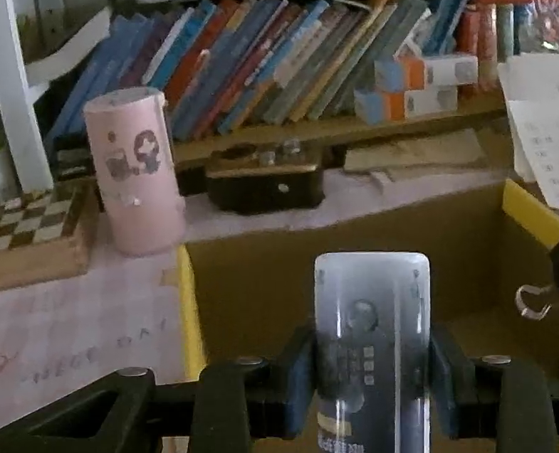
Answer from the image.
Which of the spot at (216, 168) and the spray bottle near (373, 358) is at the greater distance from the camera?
the spot at (216, 168)
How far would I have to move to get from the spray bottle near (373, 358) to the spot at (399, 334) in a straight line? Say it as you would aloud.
one centimetre
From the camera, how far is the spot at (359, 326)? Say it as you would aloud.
thirteen centimetres
